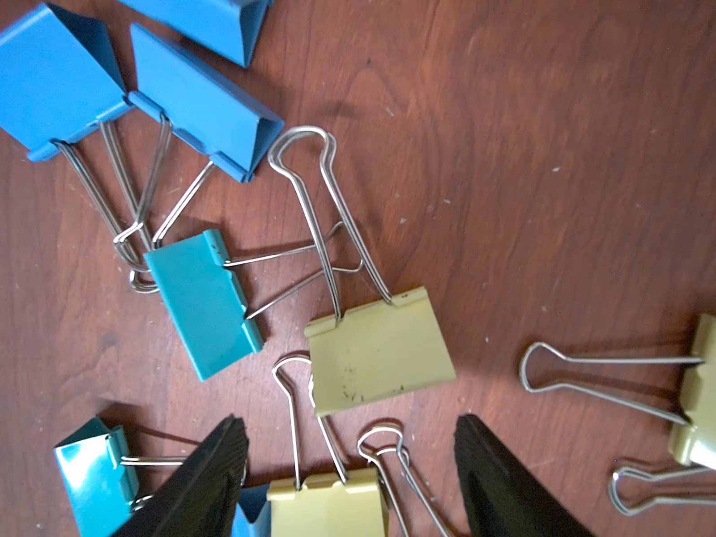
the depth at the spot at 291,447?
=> Relative to the camera, the spot at 291,447 sits at a depth of 140 mm.
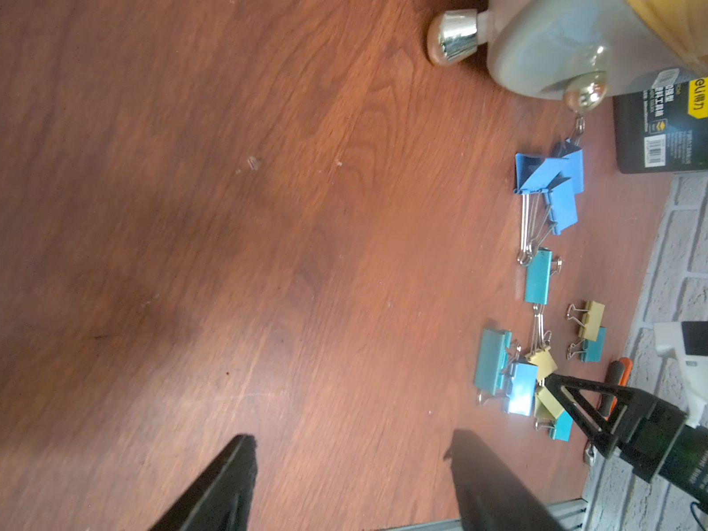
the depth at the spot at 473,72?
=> Relative to the camera, the spot at 473,72 sits at a depth of 208 mm.
